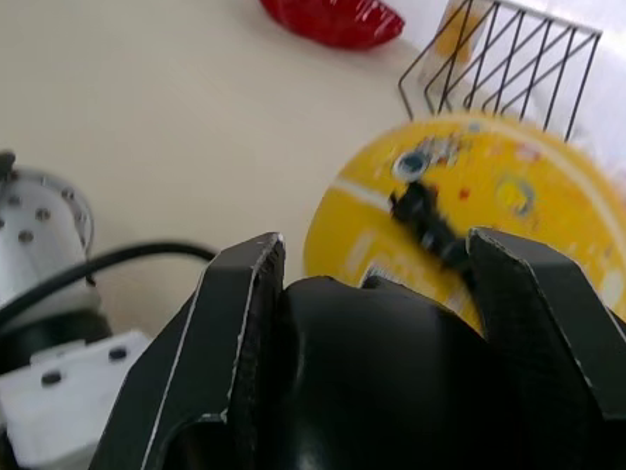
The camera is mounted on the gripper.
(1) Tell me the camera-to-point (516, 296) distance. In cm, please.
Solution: 7.5 centimeters
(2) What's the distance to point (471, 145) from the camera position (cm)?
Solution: 24.0 centimeters
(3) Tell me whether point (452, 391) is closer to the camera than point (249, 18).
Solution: Yes
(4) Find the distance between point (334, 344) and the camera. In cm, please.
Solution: 7.4 centimeters
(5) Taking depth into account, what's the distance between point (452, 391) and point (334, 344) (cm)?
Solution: 1.6 centimeters
